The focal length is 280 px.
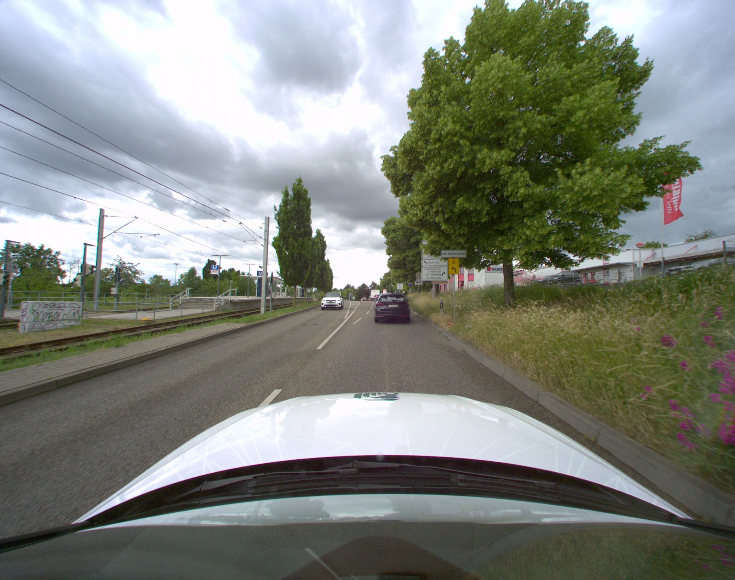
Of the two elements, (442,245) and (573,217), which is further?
(442,245)

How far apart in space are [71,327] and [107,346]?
932cm

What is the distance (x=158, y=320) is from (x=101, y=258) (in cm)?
1001

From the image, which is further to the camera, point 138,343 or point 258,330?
point 258,330

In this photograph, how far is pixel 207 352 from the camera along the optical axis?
708 centimetres

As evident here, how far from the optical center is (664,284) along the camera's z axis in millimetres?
6513

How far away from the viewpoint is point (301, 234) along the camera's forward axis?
2514cm

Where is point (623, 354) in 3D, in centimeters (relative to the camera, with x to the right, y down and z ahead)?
(299, 78, 329)

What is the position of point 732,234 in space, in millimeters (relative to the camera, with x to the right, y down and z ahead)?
(40423, -6011, 30939)

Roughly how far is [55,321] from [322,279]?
30.2 metres

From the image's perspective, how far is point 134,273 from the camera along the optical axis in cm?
5943

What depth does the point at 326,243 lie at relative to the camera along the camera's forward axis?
141ft

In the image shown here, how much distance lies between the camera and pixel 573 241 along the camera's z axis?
747cm

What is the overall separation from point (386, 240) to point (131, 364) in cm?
2128

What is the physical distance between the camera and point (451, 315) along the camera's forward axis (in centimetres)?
1160

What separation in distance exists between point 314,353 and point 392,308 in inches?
239

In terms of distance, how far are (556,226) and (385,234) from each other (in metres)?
19.8

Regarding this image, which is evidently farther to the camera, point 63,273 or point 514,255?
point 63,273

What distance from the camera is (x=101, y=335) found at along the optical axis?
11.0 meters

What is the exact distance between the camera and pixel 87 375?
487 centimetres

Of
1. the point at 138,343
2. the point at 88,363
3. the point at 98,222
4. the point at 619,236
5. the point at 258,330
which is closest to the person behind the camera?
the point at 88,363

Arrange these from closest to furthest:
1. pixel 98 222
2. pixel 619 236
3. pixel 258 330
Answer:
1. pixel 619 236
2. pixel 258 330
3. pixel 98 222

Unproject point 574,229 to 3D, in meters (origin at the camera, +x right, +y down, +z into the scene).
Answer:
(5.60, -1.62, 7.62)
